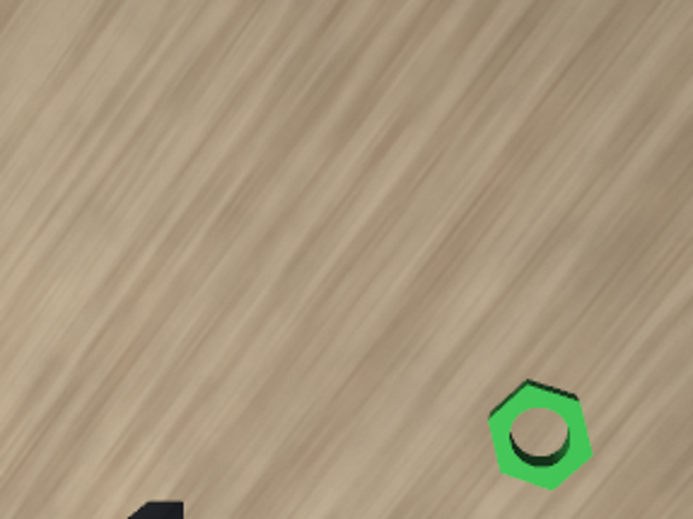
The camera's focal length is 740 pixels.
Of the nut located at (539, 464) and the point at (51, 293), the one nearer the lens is the nut located at (539, 464).
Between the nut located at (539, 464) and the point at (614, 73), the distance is 172 millimeters.
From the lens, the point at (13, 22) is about 389 millimeters away.
